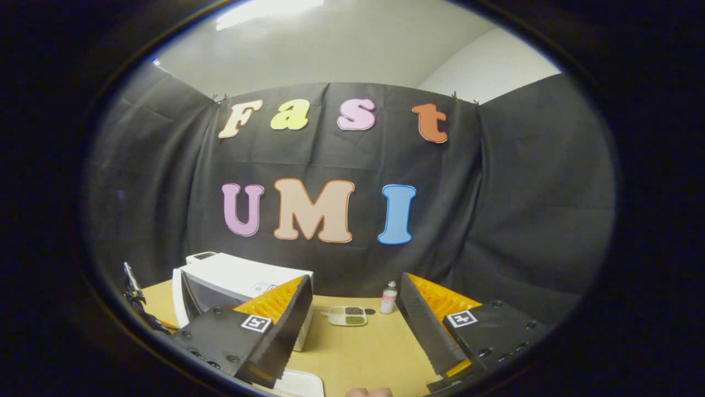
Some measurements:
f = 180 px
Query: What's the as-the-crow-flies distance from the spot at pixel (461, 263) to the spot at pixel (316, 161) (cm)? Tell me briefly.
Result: Best guess: 103.8cm.
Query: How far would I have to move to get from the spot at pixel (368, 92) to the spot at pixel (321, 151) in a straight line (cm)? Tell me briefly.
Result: About 55.9cm apart.
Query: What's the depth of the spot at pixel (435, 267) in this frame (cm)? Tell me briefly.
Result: Maybe 88.2cm.
